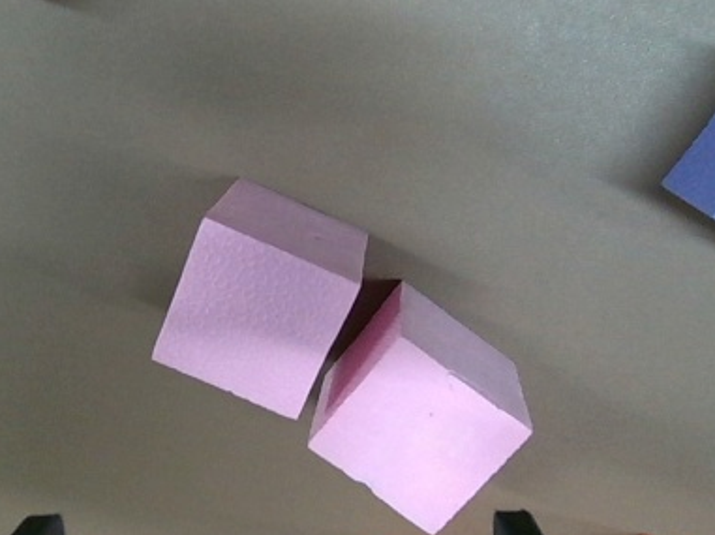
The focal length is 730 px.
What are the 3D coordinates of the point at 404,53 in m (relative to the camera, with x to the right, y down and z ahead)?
(0.018, -0.084, 0.285)

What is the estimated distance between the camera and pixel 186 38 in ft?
0.952

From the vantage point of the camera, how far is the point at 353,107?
0.960 ft

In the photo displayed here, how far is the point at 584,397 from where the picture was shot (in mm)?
322

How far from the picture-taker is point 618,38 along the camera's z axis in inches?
10.86

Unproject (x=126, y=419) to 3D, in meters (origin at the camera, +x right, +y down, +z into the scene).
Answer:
(-0.112, 0.074, 0.348)

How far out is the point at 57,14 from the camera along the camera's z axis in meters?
0.291

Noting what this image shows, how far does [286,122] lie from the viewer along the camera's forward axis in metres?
0.297

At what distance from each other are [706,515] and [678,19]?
217 millimetres

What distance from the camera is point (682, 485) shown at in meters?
0.331

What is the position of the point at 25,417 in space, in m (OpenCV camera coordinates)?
(-0.165, 0.074, 0.353)

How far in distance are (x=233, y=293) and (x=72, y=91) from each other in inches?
4.86

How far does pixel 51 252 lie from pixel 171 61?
10.5cm

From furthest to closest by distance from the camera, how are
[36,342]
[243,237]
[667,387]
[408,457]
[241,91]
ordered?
[36,342]
[667,387]
[241,91]
[408,457]
[243,237]

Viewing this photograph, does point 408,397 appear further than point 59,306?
No

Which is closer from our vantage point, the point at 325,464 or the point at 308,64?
the point at 308,64

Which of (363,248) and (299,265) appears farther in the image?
(363,248)

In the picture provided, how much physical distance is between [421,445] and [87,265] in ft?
0.557

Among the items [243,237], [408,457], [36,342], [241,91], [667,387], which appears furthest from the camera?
[36,342]

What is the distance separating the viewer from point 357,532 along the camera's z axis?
0.355m

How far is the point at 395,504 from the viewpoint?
0.916 ft

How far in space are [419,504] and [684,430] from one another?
0.128m

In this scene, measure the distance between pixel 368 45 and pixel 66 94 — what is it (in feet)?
0.425
